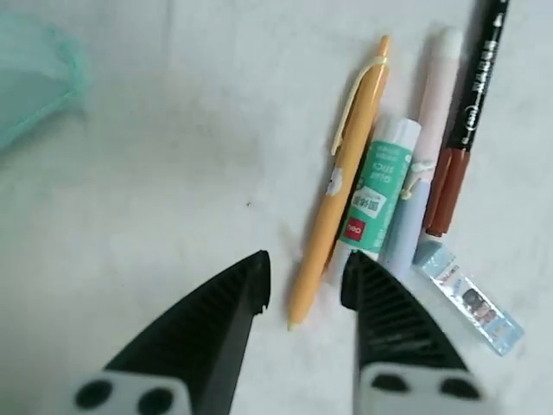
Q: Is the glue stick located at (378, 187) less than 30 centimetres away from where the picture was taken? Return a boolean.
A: true
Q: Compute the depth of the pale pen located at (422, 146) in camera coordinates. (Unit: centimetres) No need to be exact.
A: The pale pen located at (422, 146) sits about 21 centimetres away.
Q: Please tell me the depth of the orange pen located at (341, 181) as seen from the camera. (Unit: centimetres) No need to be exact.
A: I'd estimate 21 centimetres.
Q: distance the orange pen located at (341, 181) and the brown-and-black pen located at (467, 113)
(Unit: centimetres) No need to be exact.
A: ~8 centimetres
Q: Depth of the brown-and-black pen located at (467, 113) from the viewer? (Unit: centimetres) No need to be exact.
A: It's 21 centimetres away.
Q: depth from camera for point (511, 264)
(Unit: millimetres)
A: Approximately 235 millimetres.
